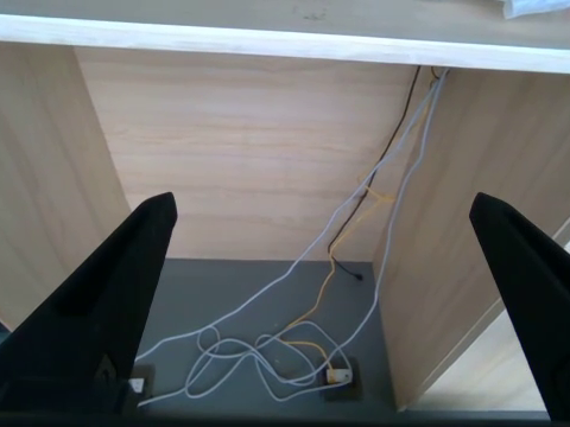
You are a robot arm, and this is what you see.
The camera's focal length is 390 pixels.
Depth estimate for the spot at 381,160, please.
Roughly 100.5 cm.
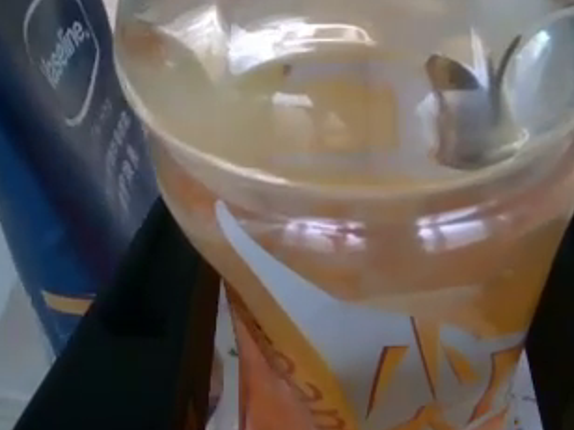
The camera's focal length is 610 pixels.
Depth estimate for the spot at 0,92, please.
Roughly 12.2 cm.
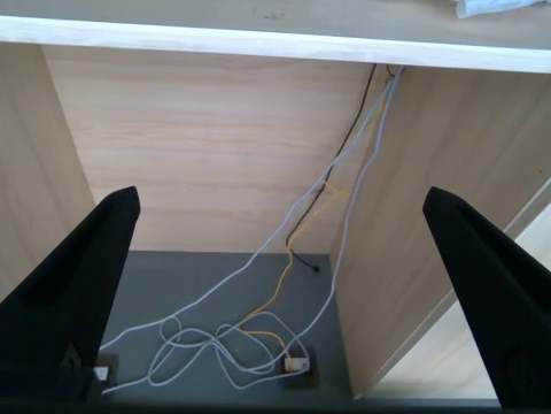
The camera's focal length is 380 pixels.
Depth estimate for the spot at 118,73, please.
Roughly 82.8 cm.
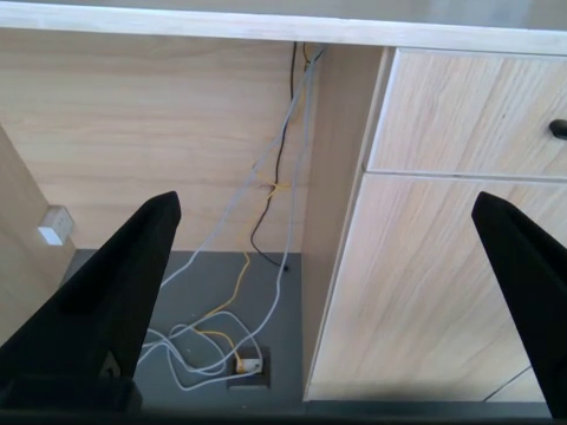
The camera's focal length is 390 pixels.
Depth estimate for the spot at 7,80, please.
Roughly 90.8 cm.
